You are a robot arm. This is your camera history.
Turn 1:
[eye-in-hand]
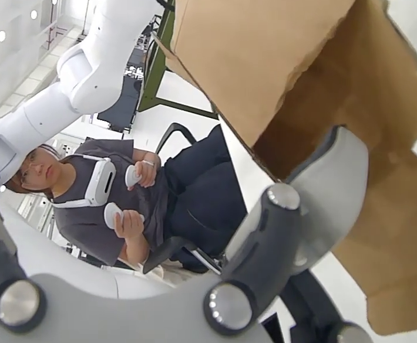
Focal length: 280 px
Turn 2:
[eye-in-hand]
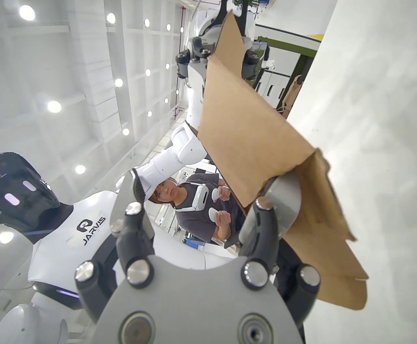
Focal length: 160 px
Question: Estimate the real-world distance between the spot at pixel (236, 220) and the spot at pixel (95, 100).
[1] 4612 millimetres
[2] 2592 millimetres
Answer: 1

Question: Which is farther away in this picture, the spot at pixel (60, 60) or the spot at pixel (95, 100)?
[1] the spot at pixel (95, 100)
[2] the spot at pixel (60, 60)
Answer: 1

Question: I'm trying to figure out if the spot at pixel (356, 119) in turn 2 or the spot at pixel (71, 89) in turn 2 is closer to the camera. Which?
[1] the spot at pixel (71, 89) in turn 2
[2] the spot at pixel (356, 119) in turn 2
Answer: 2

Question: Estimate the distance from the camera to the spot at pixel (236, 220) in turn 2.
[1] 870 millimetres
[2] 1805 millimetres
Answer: 1

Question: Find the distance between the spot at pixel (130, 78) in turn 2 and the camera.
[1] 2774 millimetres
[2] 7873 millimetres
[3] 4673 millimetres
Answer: 3

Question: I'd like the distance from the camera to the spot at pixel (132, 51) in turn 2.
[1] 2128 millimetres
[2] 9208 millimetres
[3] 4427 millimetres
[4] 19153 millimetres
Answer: 3

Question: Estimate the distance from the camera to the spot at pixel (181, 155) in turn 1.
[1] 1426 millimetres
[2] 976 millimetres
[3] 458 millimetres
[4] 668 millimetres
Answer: 2

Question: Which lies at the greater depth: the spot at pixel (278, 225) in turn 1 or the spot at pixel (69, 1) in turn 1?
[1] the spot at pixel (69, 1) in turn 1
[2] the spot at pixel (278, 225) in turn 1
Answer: 1

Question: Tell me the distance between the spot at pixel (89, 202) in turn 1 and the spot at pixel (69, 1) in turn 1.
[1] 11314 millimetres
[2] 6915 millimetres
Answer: 2

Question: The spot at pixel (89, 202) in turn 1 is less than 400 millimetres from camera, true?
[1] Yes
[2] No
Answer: 2

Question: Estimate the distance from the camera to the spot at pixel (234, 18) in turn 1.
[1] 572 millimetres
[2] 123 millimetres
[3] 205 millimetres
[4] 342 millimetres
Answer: 2

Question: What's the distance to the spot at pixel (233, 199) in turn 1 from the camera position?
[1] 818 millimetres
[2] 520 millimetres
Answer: 1

